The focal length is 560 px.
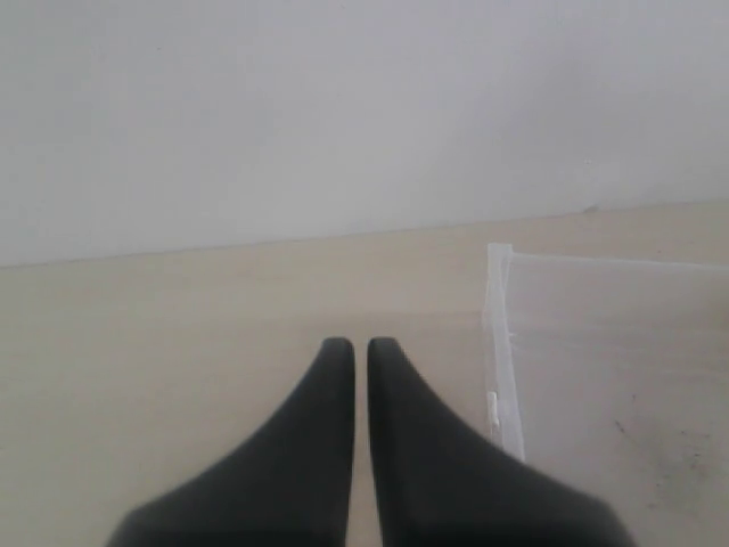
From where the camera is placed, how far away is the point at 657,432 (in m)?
0.358

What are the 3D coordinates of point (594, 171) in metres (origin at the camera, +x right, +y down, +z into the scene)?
(0.241, -0.080, 0.589)

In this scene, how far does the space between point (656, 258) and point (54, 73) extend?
1.869ft

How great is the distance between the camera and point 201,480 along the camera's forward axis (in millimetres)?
64

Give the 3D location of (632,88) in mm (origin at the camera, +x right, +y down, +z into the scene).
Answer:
(261, -154, 547)

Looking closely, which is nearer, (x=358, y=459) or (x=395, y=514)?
(x=395, y=514)

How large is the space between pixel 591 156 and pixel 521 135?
8.1 centimetres

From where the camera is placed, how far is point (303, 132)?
545mm

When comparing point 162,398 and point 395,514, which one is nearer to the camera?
point 395,514

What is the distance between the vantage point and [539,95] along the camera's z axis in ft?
1.781

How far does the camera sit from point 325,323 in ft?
1.530

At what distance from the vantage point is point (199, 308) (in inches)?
19.78

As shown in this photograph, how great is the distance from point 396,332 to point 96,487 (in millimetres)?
229

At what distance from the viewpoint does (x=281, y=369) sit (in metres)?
0.420

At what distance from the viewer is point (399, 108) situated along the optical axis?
54.0 centimetres

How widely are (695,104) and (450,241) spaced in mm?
275

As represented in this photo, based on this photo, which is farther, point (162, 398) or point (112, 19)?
point (112, 19)

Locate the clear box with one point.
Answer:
(497, 332)
